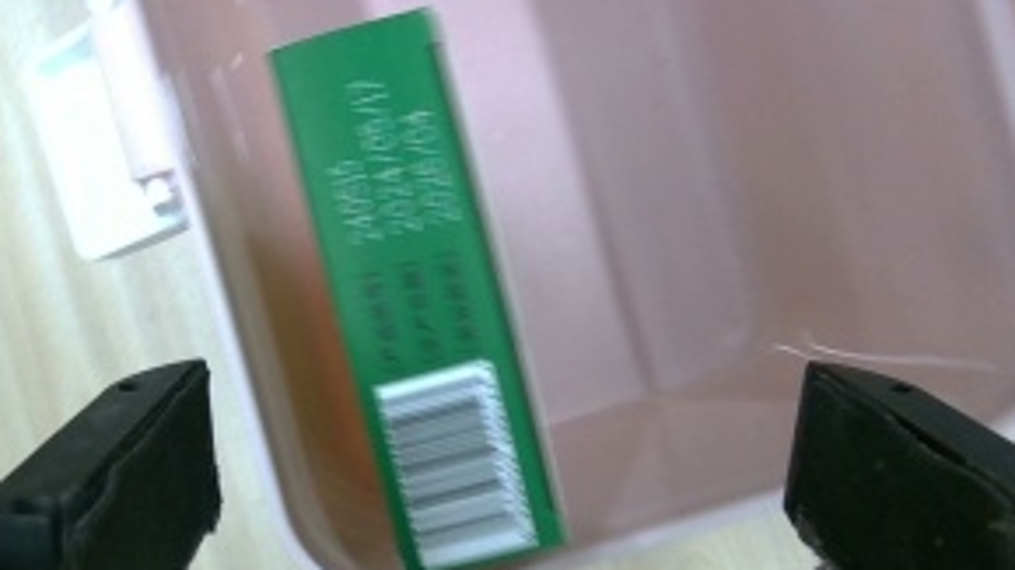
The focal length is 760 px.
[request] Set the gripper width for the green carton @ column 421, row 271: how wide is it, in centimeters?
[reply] 2.7 centimeters
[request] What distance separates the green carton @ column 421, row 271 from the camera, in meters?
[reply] 0.125 meters
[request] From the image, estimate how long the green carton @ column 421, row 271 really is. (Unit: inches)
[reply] 3.6 inches
